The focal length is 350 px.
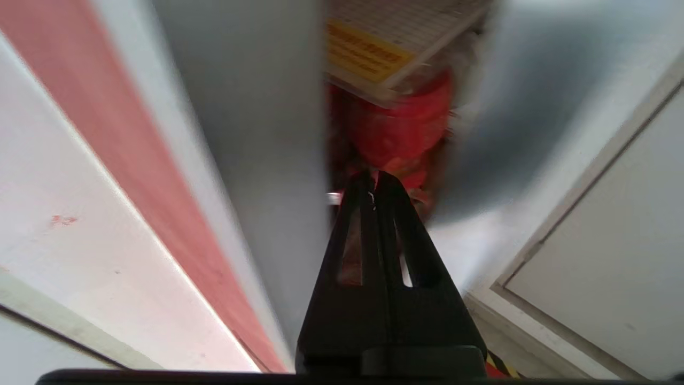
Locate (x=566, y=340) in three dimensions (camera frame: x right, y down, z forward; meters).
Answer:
(0.713, 0.467, 1.093)

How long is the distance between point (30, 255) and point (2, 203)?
4.7 cm

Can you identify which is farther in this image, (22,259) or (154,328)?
(154,328)

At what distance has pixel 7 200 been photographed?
0.215 meters

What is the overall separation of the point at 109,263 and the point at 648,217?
0.976m

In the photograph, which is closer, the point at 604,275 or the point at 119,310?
the point at 119,310

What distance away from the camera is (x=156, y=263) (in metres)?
0.325

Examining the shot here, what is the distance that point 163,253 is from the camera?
0.328 metres

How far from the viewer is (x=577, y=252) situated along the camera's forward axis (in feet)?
2.925

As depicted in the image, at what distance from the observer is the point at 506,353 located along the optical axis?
115.9 cm

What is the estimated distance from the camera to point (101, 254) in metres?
0.278

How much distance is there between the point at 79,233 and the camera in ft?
0.841

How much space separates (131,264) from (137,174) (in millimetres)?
159

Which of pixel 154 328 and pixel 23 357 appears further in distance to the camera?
pixel 154 328

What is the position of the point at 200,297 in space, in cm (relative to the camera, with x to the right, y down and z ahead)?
(-16.5, 11.8, 39.7)

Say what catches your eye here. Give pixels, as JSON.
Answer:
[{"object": "yellow band", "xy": [367, 54]}]

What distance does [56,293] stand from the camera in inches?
10.83

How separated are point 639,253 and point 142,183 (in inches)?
40.46
